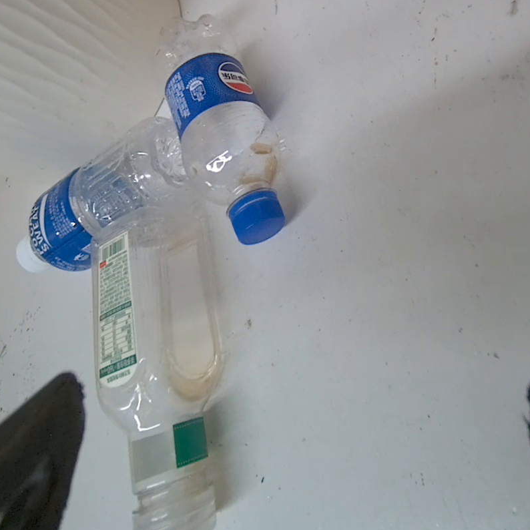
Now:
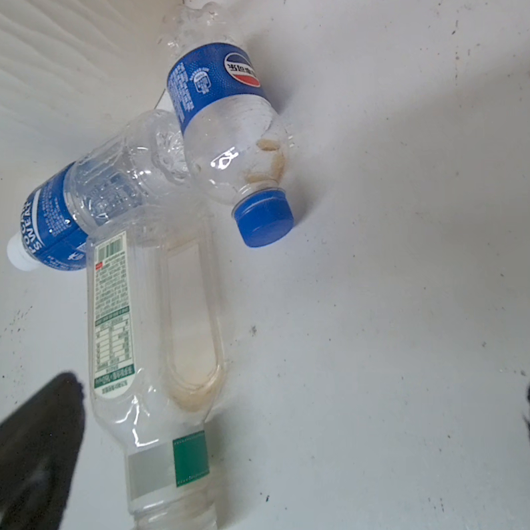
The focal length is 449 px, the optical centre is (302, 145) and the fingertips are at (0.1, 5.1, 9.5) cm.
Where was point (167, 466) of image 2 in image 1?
[168, 452]
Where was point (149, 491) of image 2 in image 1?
[151, 475]
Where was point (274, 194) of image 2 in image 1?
[265, 194]
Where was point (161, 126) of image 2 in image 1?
[160, 132]
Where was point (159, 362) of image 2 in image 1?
[160, 354]
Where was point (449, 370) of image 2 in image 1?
[430, 355]
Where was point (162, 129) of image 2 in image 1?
[161, 136]
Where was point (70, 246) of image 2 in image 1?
[76, 247]
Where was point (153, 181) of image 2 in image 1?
[153, 184]
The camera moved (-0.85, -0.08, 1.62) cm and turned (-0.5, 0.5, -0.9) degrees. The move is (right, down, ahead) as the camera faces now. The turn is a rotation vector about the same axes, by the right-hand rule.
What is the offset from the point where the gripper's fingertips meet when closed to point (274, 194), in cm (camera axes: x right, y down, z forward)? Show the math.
Match in image 1: (265, 194)
Lens distortion: small, but non-square pixels can throw off triangulation
Depth ≈ 24.8 cm
Right of the camera ≈ -1.6 cm
Down from the camera ≈ 2.5 cm
From the fingertips = (right, down, depth) - fingertips = (-1.6, 2.5, 24.8) - (0.1, 5.1, 9.5) = (-1.7, -2.6, 15.3) cm
Between the fingers? no
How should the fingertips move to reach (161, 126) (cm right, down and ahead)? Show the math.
Match in image 1: (160, 132)
Lens distortion: small
Without the rotation = (160, 132) rotated by (0.5, -0.5, 0.9) degrees = (156, 126)
Shift in x = 156 - 161 = -5 px, too small to triangulate
Depth ≈ 28.1 cm
Right of the camera = (x - centre x) × depth / focal length = (161 - 302) × 28.1 / 449 = -8.8 cm
Down from the camera = (y - centre y) × depth / focal length = (126 - 145) × 28.1 / 449 = -1.2 cm
From the fingertips = (right, down, depth) - fingertips = (-8.8, -1.2, 28.1) - (0.1, 5.1, 9.5) = (-8.9, -6.3, 18.6) cm
Between the fingers? no
